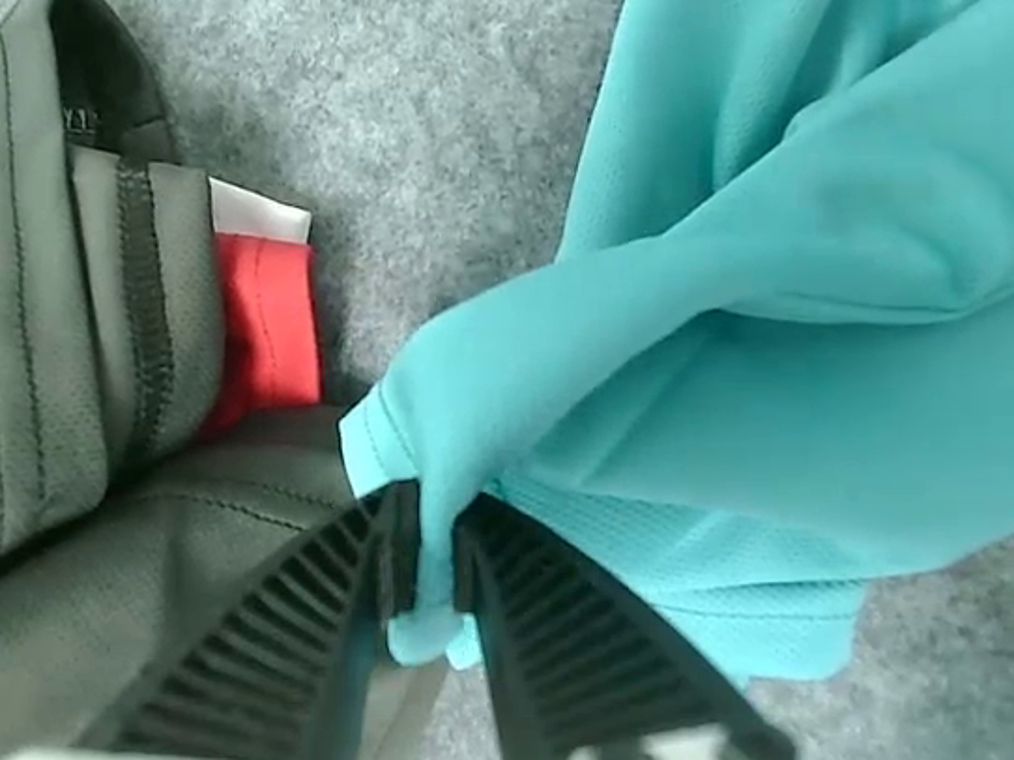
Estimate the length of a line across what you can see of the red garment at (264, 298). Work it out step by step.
Real size ≈ 4.8 cm
Opposite edges: (262, 408), (267, 198)
Size in the image = √((267 − 262)² + (408 − 198)²) = 210 px
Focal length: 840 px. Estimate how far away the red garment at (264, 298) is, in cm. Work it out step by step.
Distance from the camera = focal length × real size ÷ size in the image = 840 × 4.8 ÷ 210 = 19.2 cm
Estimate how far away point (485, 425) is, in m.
0.126
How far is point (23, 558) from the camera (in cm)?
14.9
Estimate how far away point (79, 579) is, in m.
0.149
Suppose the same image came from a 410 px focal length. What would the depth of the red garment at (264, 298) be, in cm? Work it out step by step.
Distance from the camera = focal length × real size ÷ size in the image = 410 × 4.8 ÷ 210 = 9.4 cm
